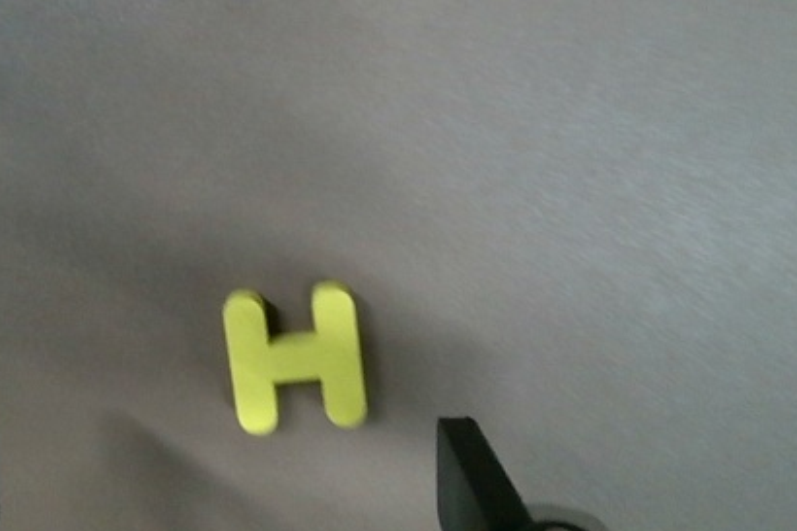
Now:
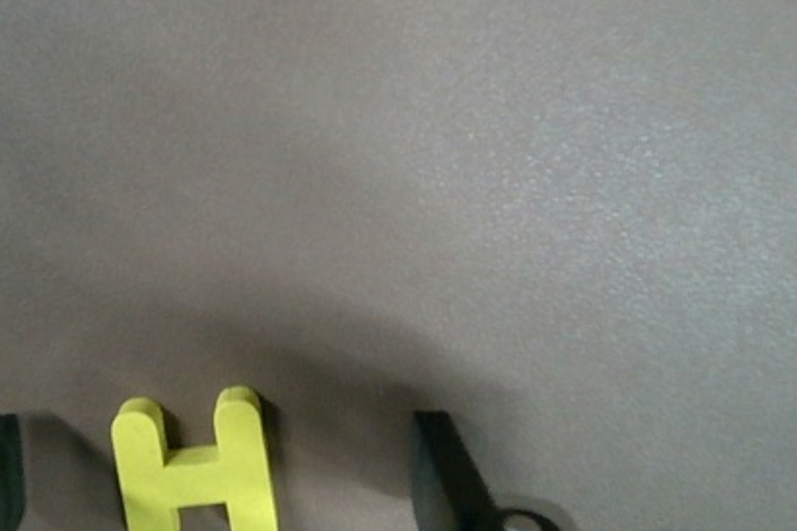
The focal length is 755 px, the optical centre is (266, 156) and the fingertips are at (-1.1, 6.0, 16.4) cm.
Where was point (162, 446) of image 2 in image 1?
[266, 328]
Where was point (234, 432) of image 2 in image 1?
[330, 318]
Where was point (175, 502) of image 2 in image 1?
[277, 378]
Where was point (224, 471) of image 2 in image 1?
[320, 351]
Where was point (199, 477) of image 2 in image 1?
[298, 356]
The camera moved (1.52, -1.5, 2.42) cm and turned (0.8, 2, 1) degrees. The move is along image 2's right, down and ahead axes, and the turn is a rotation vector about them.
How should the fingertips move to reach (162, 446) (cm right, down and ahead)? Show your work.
In image 1: (266, 328)
Lens distortion: small
With the camera's turn undone = (266, 328) rotated by (-0.8, -2, -1) degrees = (243, 339)
Disparity in y = 339 - 446 = -107 px
Pixels from centre = 339 - 156 = 183 px
Depth = (focal length * move down - pixels from centre * move ahead) / disparity = (755 * (-1.5) - 183 * 2.42) / (-107) = (-1132.5 - 442.86) / (-107) = -1575.36 / (-107) = 14.7 cm
Right of the camera = (x - centre x) * depth / focal length = (162 - 266) * 14.7 / 755 = -2.0 cm
Down from the camera = (y - centre y) * depth / focal length = (446 - 156) * 14.7 / 755 = 5.6 cm
From the fingertips = (right, down, depth) - fingertips = (-2.0, 5.6, 14.7) - (-1.1, 6.0, 16.4) = (-0.9, -0.4, -1.7) cm
Would closing now pinch that exact spot? yes
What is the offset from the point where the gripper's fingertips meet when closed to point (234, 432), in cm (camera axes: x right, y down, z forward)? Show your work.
In image 1: (330, 318)
Lens distortion: small
With the camera's turn undone = (330, 318) rotated by (-0.8, -2, -1) degrees = (307, 328)
Disparity in y = 328 - 432 = -104 px
Pixels from centre = 328 - 156 = 172 px
Depth = (focal length * move down - pixels from centre * move ahead) / disparity = (755 * (-1.5) - 172 * 2.42) / (-104) = (-1132.5 - 416.24) / (-104) = -1548.74 / (-104) = 14.9 cm
Right of the camera = (x - centre x) * depth / focal length = (234 - 266) * 14.9 / 755 = -0.6 cm
Down from the camera = (y - centre y) * depth / focal length = (432 - 156) * 14.9 / 755 = 5.4 cm
From the fingertips = (right, down, depth) - fingertips = (-0.6, 5.4, 14.9) - (-1.1, 6.0, 16.4) = (0.5, -0.6, -1.5) cm
Would closing now pinch that exact spot? yes
